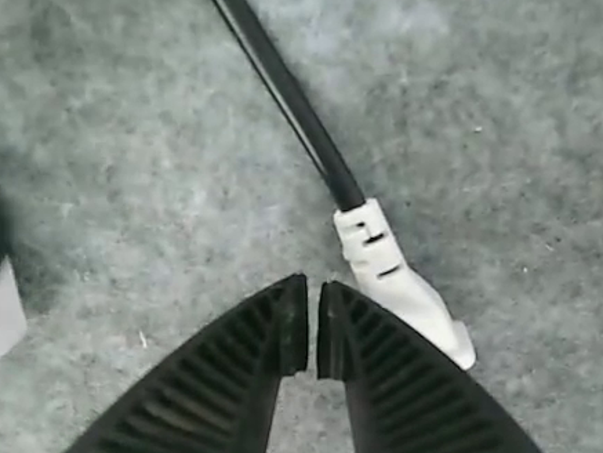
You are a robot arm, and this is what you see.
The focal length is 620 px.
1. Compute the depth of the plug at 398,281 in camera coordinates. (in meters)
0.12 meters
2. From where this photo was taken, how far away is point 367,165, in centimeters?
12 centimeters
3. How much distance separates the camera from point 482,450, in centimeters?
9 centimeters
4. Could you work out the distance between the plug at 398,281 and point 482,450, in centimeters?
4 centimeters
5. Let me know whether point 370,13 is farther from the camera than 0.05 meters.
Yes
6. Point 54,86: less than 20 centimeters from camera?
Yes
